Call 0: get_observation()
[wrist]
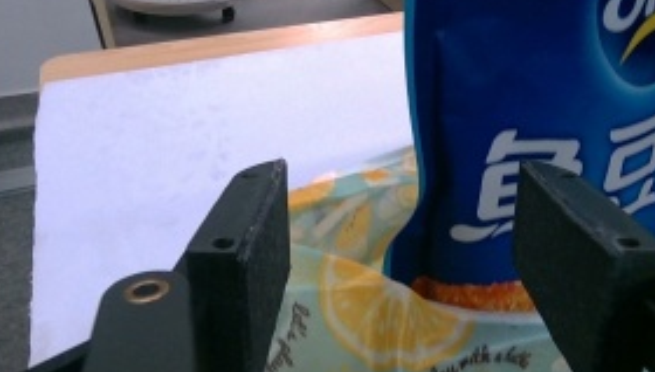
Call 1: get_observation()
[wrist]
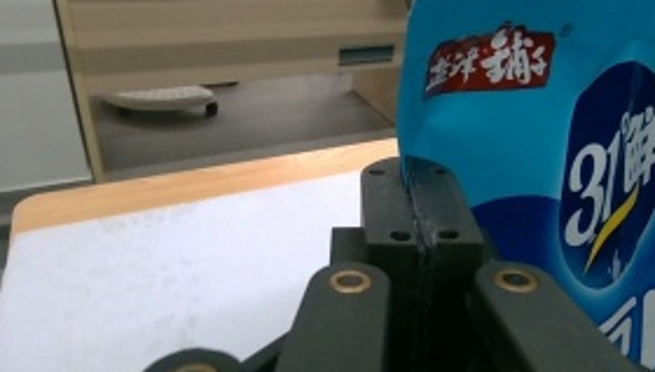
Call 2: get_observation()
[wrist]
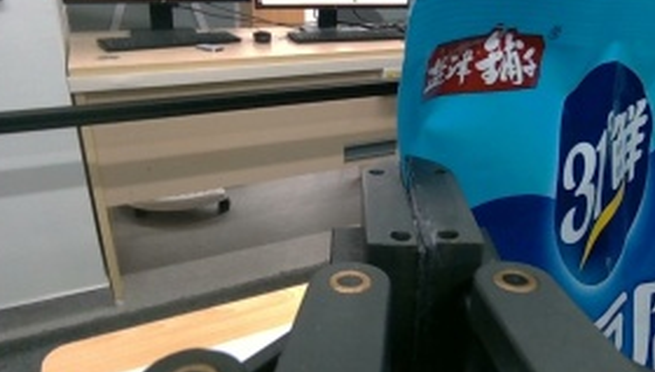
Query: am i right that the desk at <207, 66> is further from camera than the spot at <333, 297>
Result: Yes.
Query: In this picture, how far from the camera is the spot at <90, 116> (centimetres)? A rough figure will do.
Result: 109 cm.
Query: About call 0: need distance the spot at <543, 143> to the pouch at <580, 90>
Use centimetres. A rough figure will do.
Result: 2 cm.
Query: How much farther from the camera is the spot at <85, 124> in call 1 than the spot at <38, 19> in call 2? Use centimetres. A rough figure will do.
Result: 21 cm.
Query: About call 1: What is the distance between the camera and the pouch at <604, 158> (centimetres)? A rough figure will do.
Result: 15 cm.
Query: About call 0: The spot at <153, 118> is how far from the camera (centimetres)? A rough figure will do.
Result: 43 cm.
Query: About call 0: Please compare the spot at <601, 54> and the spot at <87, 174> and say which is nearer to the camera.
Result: The spot at <601, 54>.
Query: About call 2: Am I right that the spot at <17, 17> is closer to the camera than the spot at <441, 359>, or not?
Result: No.
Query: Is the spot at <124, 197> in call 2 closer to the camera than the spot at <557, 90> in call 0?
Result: No.
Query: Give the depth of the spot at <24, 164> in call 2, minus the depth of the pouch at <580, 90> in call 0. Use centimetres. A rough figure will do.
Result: 120 cm.
